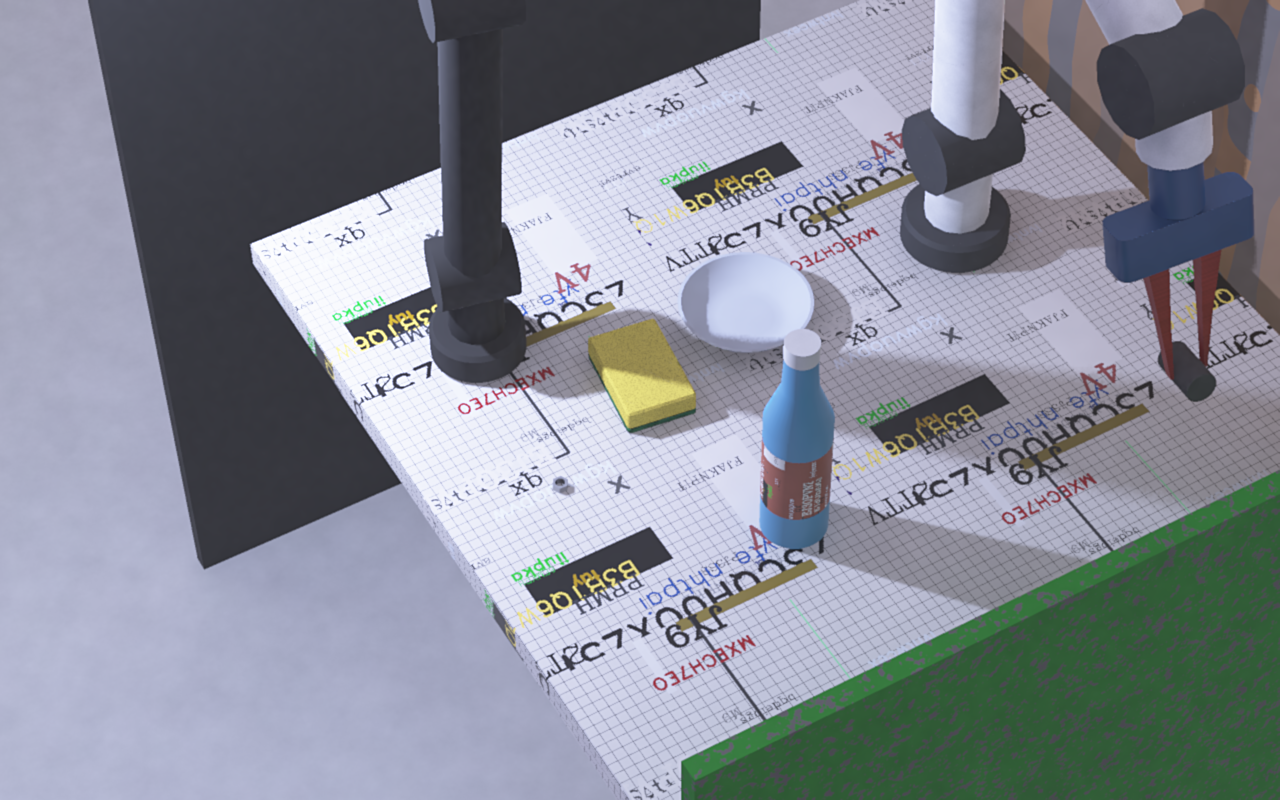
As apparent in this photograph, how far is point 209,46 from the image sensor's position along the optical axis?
3063 millimetres

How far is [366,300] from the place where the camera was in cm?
274.7

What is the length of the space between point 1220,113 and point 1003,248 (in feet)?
0.76

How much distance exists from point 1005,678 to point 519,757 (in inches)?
48.36

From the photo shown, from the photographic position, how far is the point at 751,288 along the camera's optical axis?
274.7cm

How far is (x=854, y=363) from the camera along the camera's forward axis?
8.829ft

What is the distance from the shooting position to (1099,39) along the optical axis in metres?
2.88

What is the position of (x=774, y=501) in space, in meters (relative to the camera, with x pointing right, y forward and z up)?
(0.114, 2.514, -0.086)

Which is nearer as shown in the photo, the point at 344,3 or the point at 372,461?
the point at 344,3

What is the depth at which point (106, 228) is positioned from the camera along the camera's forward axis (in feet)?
13.19

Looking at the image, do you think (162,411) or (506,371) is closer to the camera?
(506,371)

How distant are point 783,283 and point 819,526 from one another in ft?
0.96

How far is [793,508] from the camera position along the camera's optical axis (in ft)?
8.24

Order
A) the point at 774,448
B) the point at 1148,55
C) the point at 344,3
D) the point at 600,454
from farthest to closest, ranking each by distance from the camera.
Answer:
the point at 344,3 → the point at 600,454 → the point at 774,448 → the point at 1148,55

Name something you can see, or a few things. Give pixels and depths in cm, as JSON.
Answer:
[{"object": "bottle", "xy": [797, 449], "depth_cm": 245.2}, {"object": "cylinder", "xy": [1190, 373], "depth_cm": 245.9}]

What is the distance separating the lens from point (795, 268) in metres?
2.73

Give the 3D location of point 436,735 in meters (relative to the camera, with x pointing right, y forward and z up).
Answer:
(-0.238, 3.473, -0.392)

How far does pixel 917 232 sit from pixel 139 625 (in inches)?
49.97
